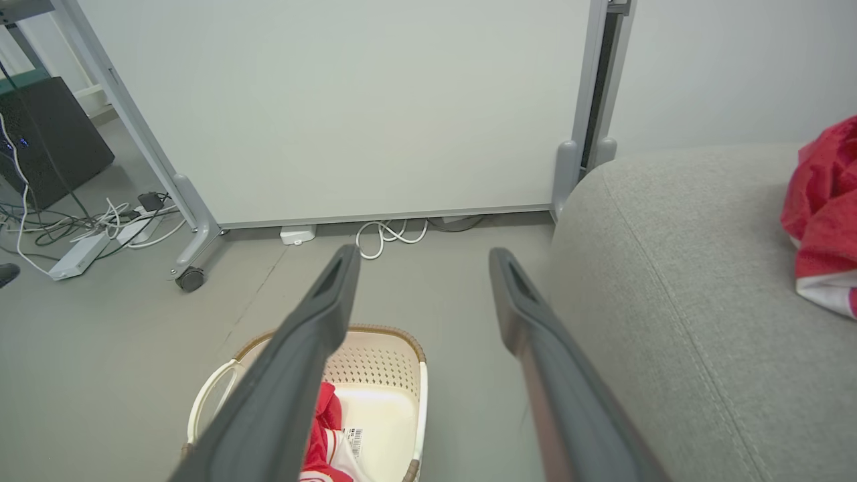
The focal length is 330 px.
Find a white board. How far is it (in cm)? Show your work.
Pixel: (337, 108)
Edge pixels: (141, 112), (574, 112)
Span in pixels = 574 − 141 = 433 px
Real span ≈ 95.7 cm
Depth = focal length × real span / span in pixels = 330 × 95.7 / 433 = 72.9 cm
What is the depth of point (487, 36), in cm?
58.8
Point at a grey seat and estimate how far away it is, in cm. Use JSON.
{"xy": [724, 359], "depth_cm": 20.9}
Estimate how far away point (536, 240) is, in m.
0.83
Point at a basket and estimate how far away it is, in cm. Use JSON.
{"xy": [376, 370], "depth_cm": 54.5}
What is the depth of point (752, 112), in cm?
62.4
